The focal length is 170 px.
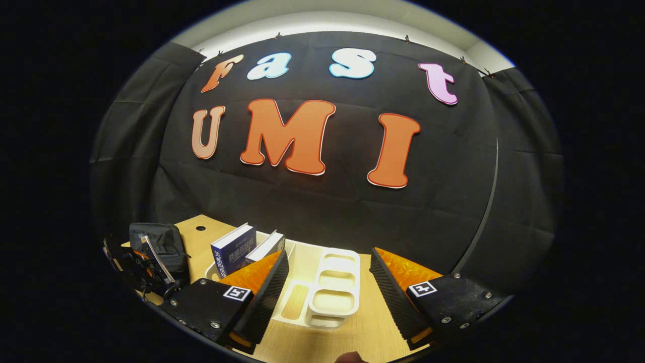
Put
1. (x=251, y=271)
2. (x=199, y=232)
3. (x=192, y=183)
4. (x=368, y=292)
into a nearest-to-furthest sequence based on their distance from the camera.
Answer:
(x=251, y=271) → (x=368, y=292) → (x=199, y=232) → (x=192, y=183)

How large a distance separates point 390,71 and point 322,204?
27.97 inches

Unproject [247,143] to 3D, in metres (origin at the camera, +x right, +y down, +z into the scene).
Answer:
(-0.325, -0.208, 0.615)

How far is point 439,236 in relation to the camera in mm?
602

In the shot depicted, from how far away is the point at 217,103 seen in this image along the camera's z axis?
0.600m

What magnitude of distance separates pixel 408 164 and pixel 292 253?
1.766ft

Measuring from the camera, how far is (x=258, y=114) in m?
0.577

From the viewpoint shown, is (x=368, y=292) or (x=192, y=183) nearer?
(x=368, y=292)

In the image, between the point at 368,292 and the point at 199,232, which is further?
the point at 199,232

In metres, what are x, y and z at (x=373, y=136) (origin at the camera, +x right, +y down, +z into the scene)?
(0.179, -0.206, 0.545)

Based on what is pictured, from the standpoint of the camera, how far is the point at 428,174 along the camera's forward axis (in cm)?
55.2

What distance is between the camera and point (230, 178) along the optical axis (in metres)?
0.679

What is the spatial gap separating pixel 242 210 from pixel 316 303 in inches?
25.05

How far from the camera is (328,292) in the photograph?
0.269 meters

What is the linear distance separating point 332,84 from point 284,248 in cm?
68.1

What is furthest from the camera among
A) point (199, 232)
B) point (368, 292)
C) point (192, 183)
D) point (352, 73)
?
point (192, 183)

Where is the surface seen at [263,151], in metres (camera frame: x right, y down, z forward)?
(-0.245, -0.161, 0.614)

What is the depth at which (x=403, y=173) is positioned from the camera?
563 millimetres

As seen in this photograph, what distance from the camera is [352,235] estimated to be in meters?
0.663

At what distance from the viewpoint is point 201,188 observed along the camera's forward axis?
2.398ft

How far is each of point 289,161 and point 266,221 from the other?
0.343 meters

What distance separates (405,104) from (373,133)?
207 millimetres
